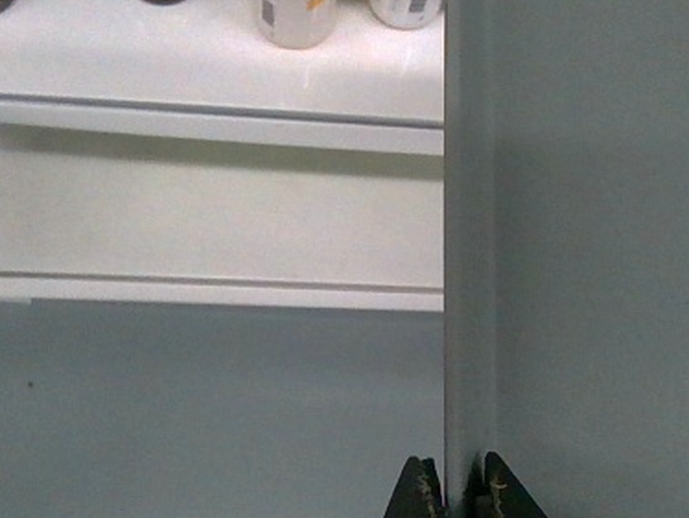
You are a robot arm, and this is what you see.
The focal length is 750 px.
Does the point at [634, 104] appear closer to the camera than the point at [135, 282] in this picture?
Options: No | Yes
Yes
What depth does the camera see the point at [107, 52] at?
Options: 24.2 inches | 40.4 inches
24.2 inches
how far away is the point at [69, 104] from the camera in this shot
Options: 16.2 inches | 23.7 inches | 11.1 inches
23.7 inches
